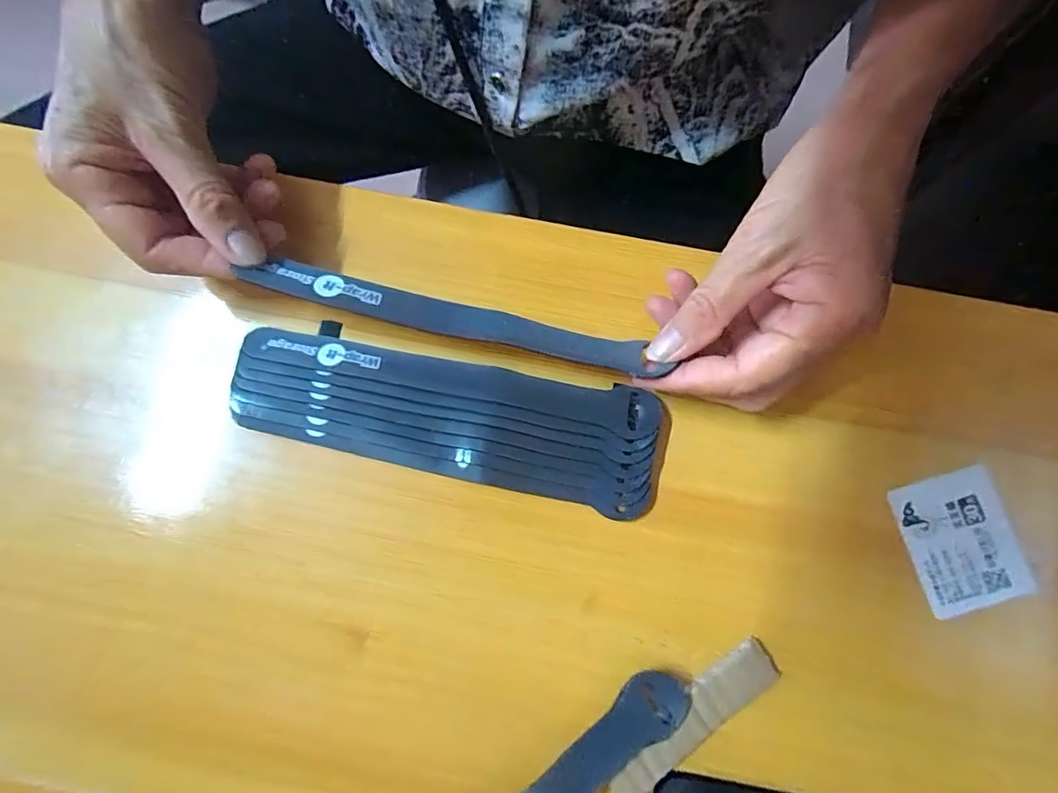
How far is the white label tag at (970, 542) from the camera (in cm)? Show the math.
Opposite edges: (933, 476), (986, 608)
Actual span: about 6.5 cm
Span in the image = sqrt((986 - 933)^2 + (608 - 476)^2) = 142 px
Focal length: about 520 px
Distance from the camera = focal length * actual span / span in the image = 520 * 6.5 / 142 = 23.8 cm
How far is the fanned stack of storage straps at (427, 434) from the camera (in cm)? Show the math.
Opposite edges: (239, 358), (663, 463)
Actual span: about 20.9 cm
Span in the image = sqrt((663 - 239)^2 + (463 - 358)^2) = 437 px
Distance from the camera = focal length * actual span / span in the image = 520 * 20.9 / 437 = 24.9 cm
